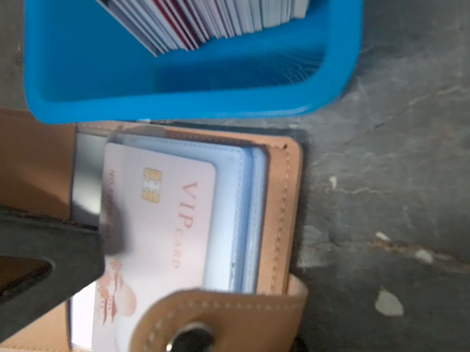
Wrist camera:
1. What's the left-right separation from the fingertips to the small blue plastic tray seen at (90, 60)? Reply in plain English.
Close to 61 mm left.
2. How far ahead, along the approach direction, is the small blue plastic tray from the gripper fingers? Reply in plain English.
Around 37 mm forward.
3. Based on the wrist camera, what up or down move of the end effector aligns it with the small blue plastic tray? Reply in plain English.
Move 81 mm up.
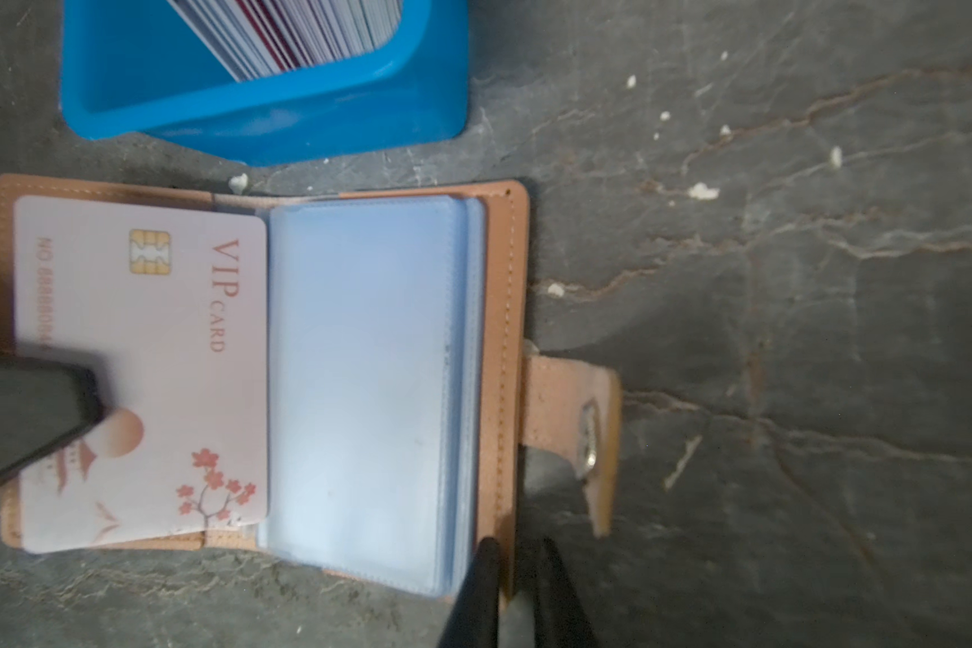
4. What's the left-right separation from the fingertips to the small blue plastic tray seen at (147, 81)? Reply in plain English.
Close to 98 mm left.
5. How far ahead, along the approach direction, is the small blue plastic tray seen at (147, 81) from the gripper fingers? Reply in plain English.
Around 52 mm forward.
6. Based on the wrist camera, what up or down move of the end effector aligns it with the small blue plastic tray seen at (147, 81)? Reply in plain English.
Move 100 mm up.
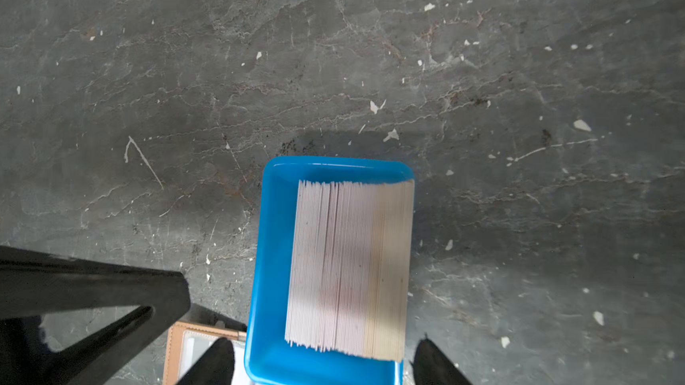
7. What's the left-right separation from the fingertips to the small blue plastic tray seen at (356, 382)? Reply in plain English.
Close to 16 mm right.
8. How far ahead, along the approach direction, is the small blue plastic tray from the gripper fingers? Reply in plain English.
Around 36 mm forward.
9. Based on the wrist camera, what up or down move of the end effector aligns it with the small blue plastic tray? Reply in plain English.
Move 78 mm down.
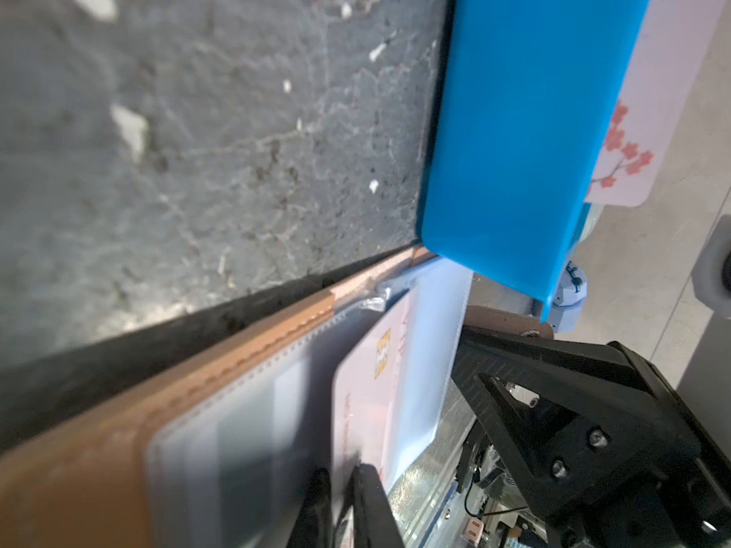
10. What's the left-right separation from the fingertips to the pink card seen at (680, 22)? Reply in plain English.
Close to 75 mm right.
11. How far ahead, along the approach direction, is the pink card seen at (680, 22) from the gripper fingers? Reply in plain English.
Around 31 mm forward.
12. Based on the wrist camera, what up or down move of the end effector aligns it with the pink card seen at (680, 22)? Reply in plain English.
Move 104 mm up.
